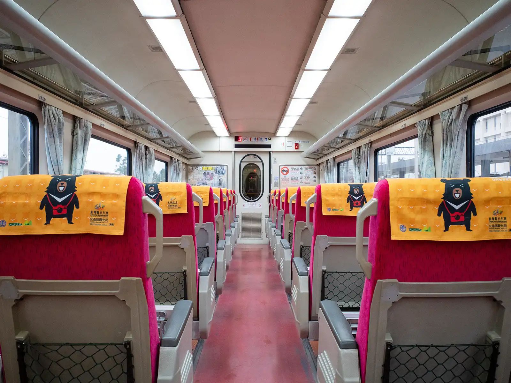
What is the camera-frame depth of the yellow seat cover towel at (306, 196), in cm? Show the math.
Opposite edges: (305, 185), (305, 206)
True span parallel to the image plane ~ 22.2 cm
Span in pixels = 206 - 185 = 21 px
Focal length ~ 270 px
Depth = focal length * true span / span in pixels = 270 * 22.2 / 21 = 285.4 cm
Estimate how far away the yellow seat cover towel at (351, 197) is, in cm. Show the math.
Opposite edges: (321, 197), (372, 196)
True span parallel to the image plane ~ 37.0 cm
Span in pixels = sqrt((372 - 321)**2 + (197 - 196)**2) = 51 px
Depth = focal length * true span / span in pixels = 270 * 37.0 / 51 = 195.9 cm
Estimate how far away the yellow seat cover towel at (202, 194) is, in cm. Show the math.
Opposite edges: (203, 185), (203, 206)
True span parallel to the image plane ~ 21.9 cm
Span in pixels = 206 - 185 = 21 px
Depth = focal length * true span / span in pixels = 270 * 21.9 / 21 = 281.6 cm
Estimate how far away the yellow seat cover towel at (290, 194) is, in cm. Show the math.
Opposite edges: (288, 186), (288, 202)
True span parallel to the image plane ~ 25.1 cm
Span in pixels = 202 - 186 = 16 px
Depth = focal length * true span / span in pixels = 270 * 25.1 / 16 = 423.6 cm
